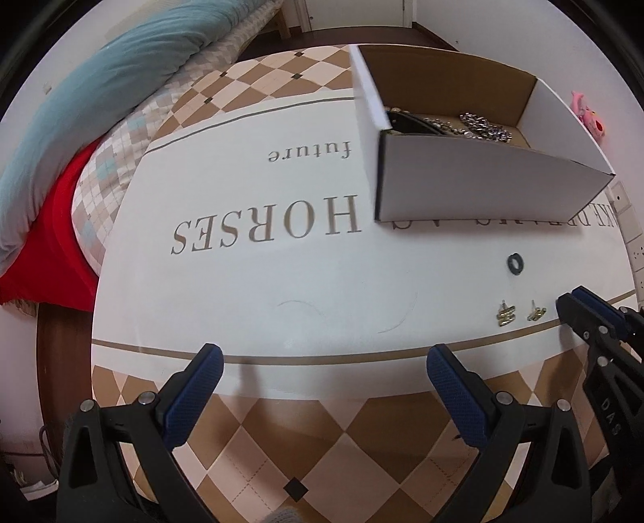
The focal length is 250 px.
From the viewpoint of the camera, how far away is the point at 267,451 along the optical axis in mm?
112

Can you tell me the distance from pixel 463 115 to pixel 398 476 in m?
0.281

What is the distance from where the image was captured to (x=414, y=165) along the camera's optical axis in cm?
9.8

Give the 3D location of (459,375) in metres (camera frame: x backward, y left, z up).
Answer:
(-0.080, -0.052, -0.040)

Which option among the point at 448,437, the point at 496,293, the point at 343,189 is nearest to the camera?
the point at 448,437

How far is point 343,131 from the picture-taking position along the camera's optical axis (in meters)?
0.179

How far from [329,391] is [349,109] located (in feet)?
0.738

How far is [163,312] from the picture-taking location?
0.489 feet

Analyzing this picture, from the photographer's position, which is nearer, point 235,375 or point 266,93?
point 235,375

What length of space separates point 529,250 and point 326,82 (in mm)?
253

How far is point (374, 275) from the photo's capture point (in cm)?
13.8

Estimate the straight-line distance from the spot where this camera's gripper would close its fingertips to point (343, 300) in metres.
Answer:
0.023

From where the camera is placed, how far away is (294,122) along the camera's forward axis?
192mm

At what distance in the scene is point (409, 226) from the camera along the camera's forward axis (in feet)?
0.475

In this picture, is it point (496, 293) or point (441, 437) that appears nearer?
point (441, 437)

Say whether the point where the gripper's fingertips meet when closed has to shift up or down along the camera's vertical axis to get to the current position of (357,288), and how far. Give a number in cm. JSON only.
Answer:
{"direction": "up", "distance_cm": 2.6}

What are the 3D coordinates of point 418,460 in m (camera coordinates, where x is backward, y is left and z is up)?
(-0.100, -0.052, -0.103)

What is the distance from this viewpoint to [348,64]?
0.224m

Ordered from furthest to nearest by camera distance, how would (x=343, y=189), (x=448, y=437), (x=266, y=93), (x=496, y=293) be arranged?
(x=266, y=93) > (x=343, y=189) > (x=496, y=293) > (x=448, y=437)

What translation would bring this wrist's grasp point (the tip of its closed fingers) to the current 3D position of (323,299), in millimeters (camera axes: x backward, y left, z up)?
(-7, 0, 20)

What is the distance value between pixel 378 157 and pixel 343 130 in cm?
10.8

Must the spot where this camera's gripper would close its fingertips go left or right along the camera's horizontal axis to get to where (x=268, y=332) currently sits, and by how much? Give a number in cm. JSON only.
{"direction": "left", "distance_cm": 3.1}

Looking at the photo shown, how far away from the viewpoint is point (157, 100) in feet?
0.842

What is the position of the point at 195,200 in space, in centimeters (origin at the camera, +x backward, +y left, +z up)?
(-17.7, 10.5, 6.0)

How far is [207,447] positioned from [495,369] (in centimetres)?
18.2

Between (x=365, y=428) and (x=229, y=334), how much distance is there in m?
0.095

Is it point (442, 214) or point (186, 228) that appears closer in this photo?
point (442, 214)
